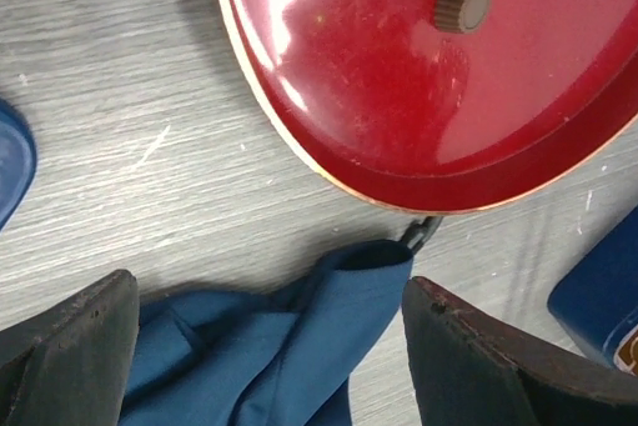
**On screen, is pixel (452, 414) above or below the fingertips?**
below

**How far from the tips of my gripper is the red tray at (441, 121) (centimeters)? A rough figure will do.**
18

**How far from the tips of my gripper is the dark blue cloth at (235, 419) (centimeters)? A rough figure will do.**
17

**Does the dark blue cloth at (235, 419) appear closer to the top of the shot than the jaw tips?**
no

